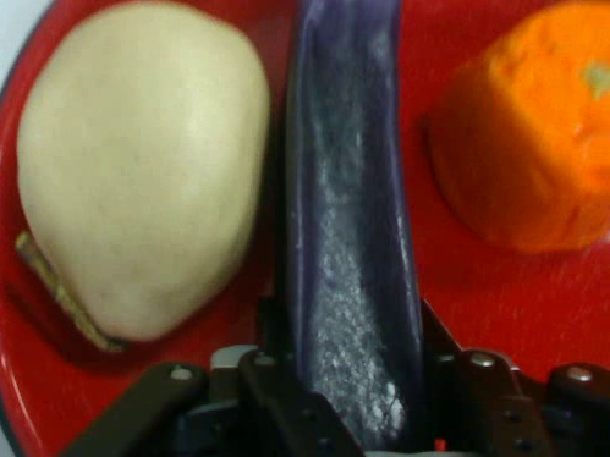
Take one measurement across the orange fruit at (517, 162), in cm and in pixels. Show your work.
True size ≈ 6.5 cm
Endpoints: (517, 26), (517, 251)
Apparent size = 251 - 26 = 225 px
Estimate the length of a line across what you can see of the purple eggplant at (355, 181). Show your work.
True size ≈ 2.6 cm
Endpoints: (286, 185), (401, 179)
Apparent size = sqrt((401 - 286)^2 + (185 - 179)^2) = 115 px
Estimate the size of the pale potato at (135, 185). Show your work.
True size ≈ 9.8 cm
Endpoints: (115, 339), (161, 0)
Apparent size = sqrt((161 - 115)^2 + (339 - 0)^2) = 342 px
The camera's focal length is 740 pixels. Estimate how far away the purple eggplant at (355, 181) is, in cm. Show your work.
Distance from the camera = focal length * true size / apparent size = 740 * 2.6 / 115 = 16.7 cm
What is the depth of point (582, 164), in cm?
18.6
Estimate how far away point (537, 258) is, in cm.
22.8
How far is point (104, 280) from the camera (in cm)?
19.9
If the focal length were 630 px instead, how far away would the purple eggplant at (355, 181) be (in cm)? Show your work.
Distance from the camera = focal length * true size / apparent size = 630 * 2.6 / 115 = 14.2 cm
